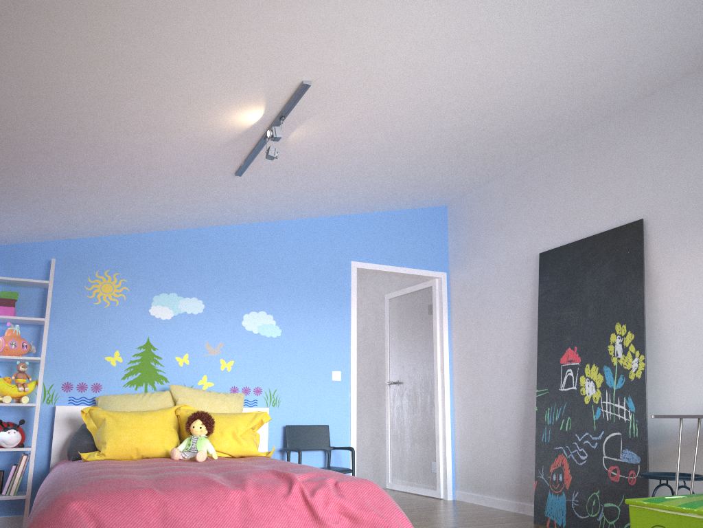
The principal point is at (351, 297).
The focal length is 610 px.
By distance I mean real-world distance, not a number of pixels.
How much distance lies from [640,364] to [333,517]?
2200 mm

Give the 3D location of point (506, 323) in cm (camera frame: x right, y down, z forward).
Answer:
(131, 22, 514)

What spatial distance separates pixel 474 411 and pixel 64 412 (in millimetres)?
3328

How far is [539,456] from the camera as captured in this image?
440 cm

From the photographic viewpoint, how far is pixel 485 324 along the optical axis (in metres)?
5.39

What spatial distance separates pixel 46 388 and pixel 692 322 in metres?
4.27

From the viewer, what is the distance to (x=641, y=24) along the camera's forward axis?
2.92 metres

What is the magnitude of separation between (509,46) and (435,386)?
3.58 metres

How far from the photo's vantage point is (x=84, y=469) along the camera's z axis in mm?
3251

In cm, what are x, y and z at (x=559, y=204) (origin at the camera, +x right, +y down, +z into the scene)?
(161, -72, 469)

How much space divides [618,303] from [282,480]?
251 centimetres

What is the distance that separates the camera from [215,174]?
3.80 meters

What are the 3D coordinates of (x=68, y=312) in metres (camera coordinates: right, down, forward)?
(-2.07, 0.11, 4.45)

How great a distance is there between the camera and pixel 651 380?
12.6ft

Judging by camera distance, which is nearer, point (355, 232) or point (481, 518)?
point (481, 518)

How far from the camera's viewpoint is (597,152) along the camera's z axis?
14.4 feet

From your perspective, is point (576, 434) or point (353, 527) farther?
point (576, 434)

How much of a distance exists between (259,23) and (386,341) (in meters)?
4.71

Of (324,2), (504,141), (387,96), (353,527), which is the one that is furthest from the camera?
(504,141)

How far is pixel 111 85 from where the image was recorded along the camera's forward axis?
248cm

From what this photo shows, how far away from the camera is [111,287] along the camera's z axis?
461cm

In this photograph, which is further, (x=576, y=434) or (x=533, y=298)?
(x=533, y=298)

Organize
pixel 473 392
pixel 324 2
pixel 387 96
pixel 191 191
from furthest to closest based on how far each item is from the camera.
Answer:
1. pixel 473 392
2. pixel 191 191
3. pixel 387 96
4. pixel 324 2
